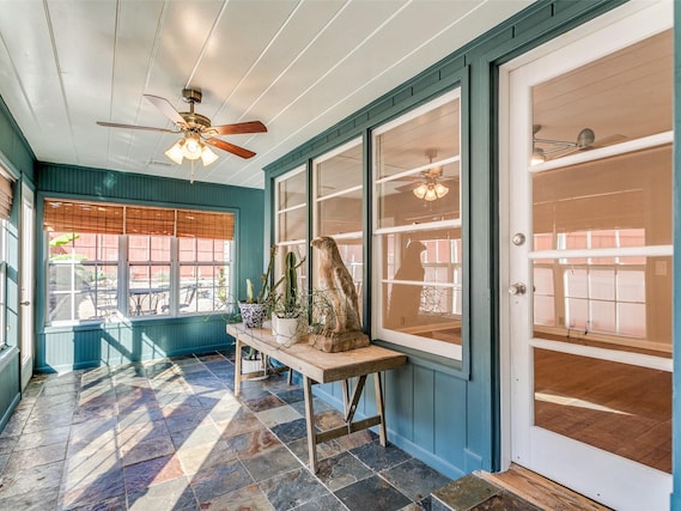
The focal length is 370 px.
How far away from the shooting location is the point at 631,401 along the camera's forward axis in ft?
5.72

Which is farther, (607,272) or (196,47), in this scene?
(196,47)

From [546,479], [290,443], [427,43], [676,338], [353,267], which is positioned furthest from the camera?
[353,267]

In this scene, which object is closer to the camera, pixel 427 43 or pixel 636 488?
pixel 636 488

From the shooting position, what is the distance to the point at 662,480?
1.39m

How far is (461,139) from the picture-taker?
2.12m

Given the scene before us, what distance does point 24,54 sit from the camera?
2218 mm

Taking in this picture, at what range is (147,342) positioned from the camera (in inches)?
199

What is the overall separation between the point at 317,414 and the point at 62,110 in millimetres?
3183

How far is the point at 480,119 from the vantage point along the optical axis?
2.00 m

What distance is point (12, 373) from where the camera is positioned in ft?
11.1

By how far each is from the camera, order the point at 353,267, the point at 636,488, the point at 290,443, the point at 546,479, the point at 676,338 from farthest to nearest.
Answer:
the point at 353,267
the point at 290,443
the point at 546,479
the point at 636,488
the point at 676,338

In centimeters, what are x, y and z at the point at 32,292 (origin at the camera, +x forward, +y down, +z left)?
(437, 42, 347)

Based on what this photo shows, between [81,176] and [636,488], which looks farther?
[81,176]

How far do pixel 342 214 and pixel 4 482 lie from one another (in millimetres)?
2865

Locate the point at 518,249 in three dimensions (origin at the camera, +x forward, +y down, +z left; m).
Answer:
(1.90, -0.03, -0.93)

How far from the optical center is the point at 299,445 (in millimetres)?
2623

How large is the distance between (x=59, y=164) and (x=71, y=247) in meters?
0.99

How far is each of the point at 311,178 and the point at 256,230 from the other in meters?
2.35

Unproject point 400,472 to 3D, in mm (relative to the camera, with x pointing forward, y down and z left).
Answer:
(2272, 1324, -369)

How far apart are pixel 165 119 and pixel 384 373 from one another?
8.86ft

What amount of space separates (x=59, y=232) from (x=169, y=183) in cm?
140

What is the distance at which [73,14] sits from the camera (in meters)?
1.88
